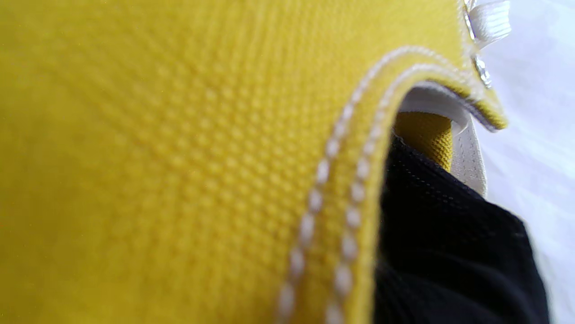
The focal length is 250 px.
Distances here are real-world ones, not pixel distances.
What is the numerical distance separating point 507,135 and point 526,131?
3.1 cm

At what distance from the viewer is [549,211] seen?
36.1 centimetres

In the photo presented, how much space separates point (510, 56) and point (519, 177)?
0.660ft

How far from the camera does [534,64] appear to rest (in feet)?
1.293

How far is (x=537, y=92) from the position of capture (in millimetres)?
388

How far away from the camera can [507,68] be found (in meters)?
0.398

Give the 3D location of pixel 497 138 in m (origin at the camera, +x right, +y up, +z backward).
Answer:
(0.341, 0.039, -0.383)

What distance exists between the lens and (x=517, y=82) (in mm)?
393

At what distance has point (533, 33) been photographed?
0.402 m

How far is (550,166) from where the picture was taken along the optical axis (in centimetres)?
37.3

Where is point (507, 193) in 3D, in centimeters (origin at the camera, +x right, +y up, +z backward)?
(34.3, -4.6, -36.7)

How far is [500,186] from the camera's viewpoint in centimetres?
36.9

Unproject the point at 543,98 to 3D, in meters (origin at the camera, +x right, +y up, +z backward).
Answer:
(0.422, 0.104, -0.386)

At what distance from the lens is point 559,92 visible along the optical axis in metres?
0.385
